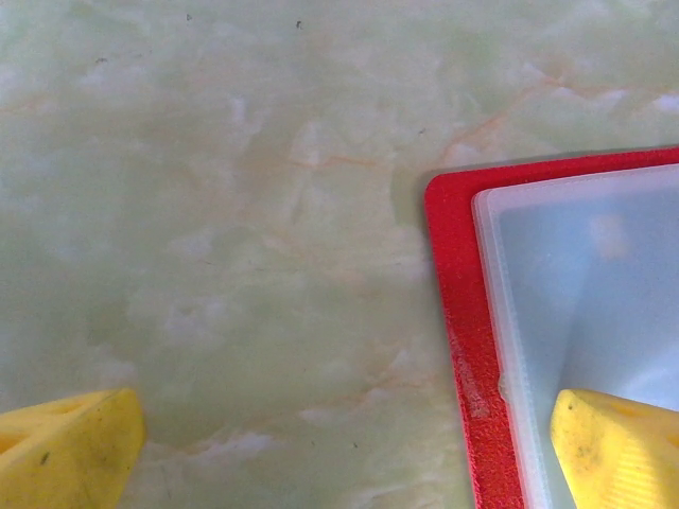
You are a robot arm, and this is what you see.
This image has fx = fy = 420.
point column 431, row 443 depth from viewpoint: 10 cm.
point column 464, row 302 z distance from camera: 10 cm.
Euclidean distance point column 627, row 94 to point column 464, row 302: 8 cm.
point column 301, row 481 z distance from camera: 10 cm.
point column 627, row 94 camera depth: 12 cm.
distance camera to point column 33, row 297: 10 cm.
